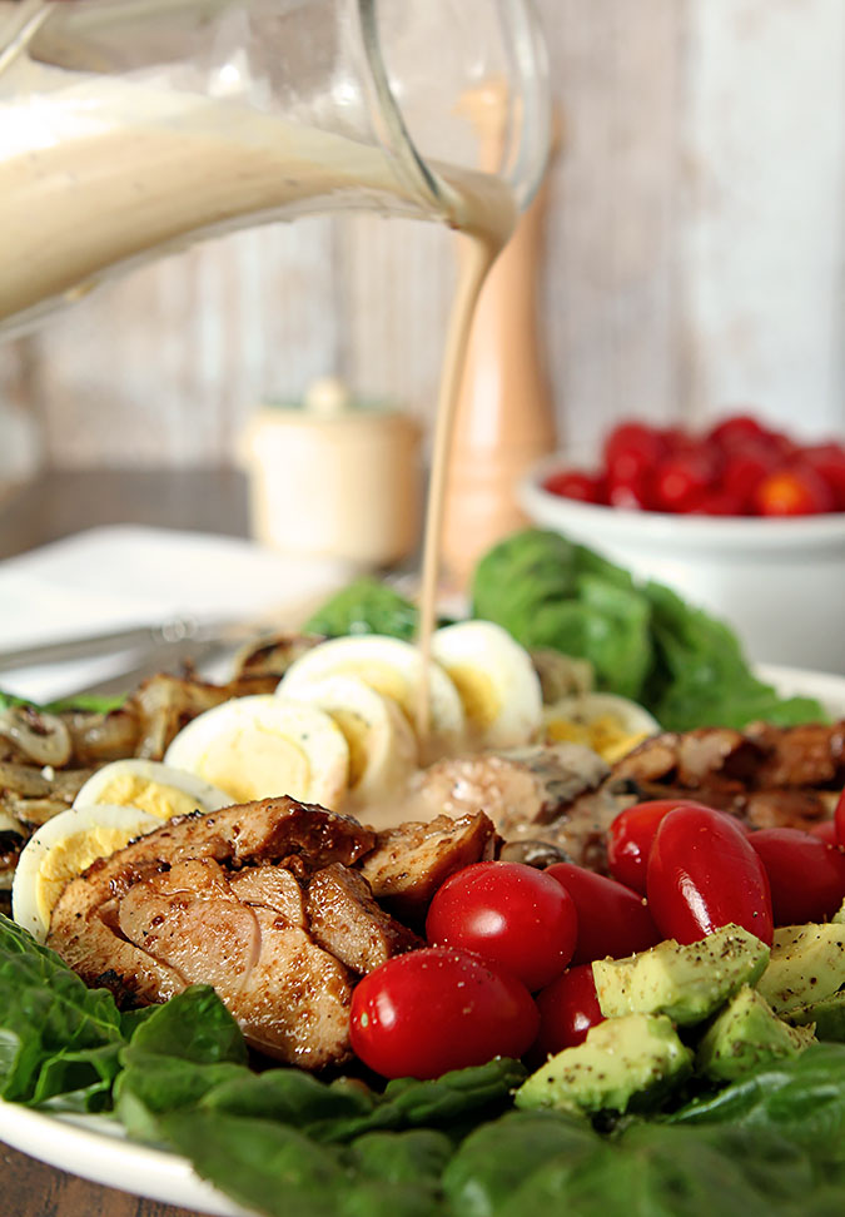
1. Do you know how wide the red cherry tomato at pixel 438,1014 is, in millimetres? A rough figure will do.
21
2. Which has the larger depth value, the diced avocado at pixel 612,1068 or the hard-boiled egg slice at pixel 389,681?
hard-boiled egg slice
3. From where this photo was taken, how far away is the egg yolk at pixel 257,766, in millimetres? A rough figure will do.
454
4. What's the real length of the red cherry tomato at pixel 438,1014, longest dimension, in millimetres? A rough figure will do.
31
5. Estimate the camera's range to the grilled chicken slice at pixel 220,922. Answer in millimetres. A rough figure will do.
371
6. In three-dimensional space, how far apart are the egg yolk at pixel 257,766 and the red cherry tomato at pixel 438,1014, in millimetres? A rough figure will do.
124
